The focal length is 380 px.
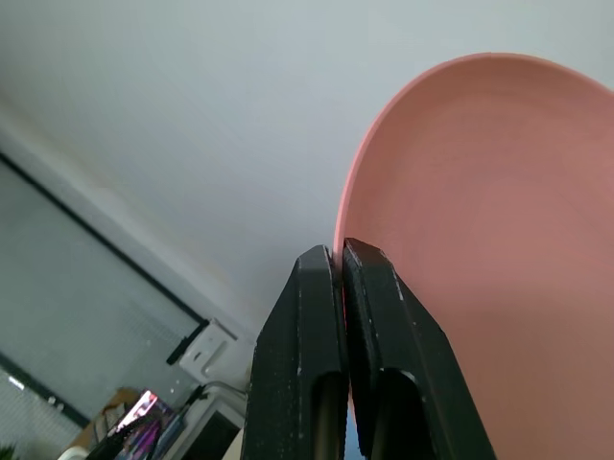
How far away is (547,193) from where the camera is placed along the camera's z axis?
156 millimetres

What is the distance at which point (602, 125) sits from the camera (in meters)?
0.158

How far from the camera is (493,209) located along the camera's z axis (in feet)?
0.477

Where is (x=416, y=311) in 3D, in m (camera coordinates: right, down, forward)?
(0.021, 0.015, 0.069)

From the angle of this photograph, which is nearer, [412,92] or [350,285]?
[350,285]

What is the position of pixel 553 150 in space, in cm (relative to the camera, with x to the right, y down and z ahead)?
(10.7, -3.3, 15.9)

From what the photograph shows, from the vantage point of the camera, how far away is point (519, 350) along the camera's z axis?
12.5cm

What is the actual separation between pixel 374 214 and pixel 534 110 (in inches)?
3.72

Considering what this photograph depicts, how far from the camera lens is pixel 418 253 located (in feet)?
0.414

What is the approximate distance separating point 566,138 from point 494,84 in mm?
44

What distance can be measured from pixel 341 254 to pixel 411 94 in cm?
6.3

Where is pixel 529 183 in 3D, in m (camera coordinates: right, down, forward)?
(0.093, -0.019, 0.154)

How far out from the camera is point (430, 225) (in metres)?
0.132

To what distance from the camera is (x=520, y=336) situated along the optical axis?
0.128 m

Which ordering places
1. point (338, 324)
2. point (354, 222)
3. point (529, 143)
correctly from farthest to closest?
point (529, 143) → point (354, 222) → point (338, 324)

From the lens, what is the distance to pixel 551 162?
0.520 ft

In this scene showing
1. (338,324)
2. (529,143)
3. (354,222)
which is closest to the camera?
(338,324)

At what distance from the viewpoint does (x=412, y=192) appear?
0.426ft

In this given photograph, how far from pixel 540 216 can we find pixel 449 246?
5.0 centimetres

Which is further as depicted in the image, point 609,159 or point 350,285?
point 609,159
